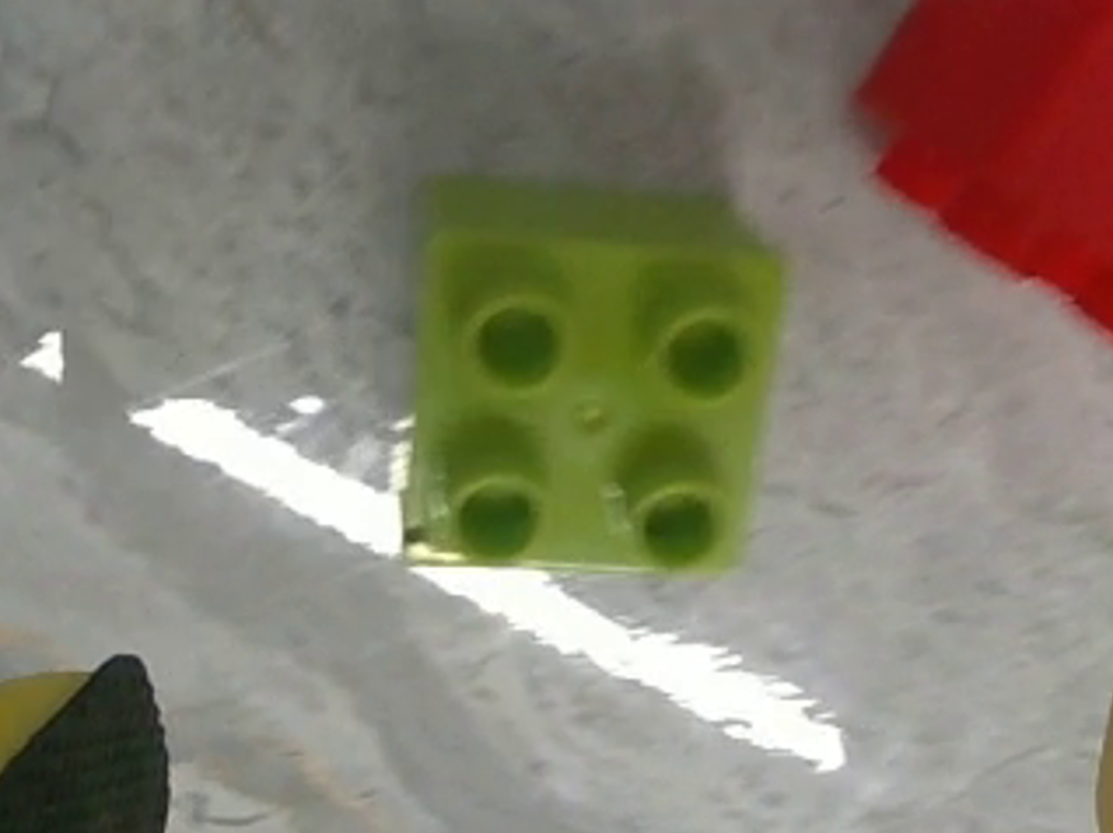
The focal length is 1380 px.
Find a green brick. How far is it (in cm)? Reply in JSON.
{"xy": [596, 327], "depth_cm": 11.9}
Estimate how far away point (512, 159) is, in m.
0.133
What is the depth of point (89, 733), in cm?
8.3
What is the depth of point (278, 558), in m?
0.142
